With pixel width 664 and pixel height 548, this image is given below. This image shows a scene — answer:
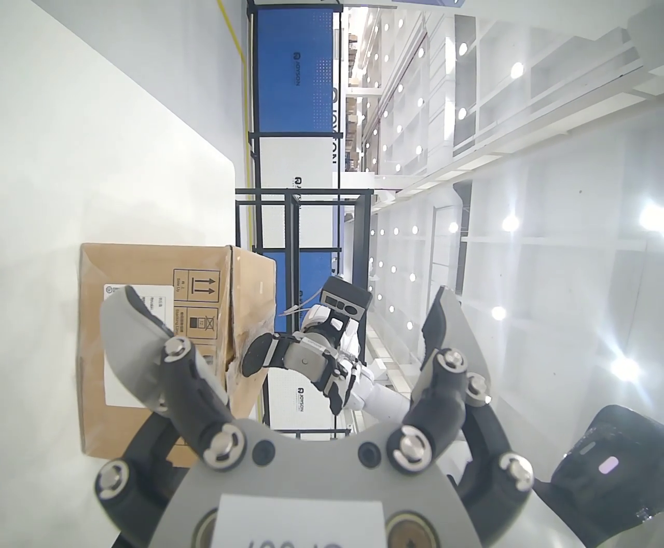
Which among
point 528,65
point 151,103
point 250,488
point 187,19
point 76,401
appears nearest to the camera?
point 250,488

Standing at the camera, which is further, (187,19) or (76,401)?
(187,19)

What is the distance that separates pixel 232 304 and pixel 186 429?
204mm

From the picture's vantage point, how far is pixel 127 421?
24.8 cm

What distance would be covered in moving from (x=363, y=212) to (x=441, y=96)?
18.324 feet

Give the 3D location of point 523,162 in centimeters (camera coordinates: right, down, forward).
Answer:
(380.2, -213.8, 436.5)

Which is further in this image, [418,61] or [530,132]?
[418,61]

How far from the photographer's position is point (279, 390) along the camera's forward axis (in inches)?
136.35

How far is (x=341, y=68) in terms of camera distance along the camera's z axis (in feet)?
9.158

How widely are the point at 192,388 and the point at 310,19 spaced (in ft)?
12.911

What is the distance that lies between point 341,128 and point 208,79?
158.5cm

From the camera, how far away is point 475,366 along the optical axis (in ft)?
0.268

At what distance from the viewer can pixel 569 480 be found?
0.415 metres

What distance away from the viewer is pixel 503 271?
14.805ft

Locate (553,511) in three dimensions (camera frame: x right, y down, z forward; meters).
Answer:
(0.407, 0.402, 0.368)

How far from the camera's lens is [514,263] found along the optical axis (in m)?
4.359

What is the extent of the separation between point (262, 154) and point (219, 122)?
2.842ft

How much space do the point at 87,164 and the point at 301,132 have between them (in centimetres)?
307.7

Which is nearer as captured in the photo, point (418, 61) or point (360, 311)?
point (360, 311)

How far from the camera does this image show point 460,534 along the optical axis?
0.044 m

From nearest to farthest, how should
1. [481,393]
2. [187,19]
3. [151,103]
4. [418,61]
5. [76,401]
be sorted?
1. [481,393]
2. [76,401]
3. [151,103]
4. [187,19]
5. [418,61]

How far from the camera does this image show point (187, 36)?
1484mm

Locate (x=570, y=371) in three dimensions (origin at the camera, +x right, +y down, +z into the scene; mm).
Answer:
(3851, 1408, 3497)
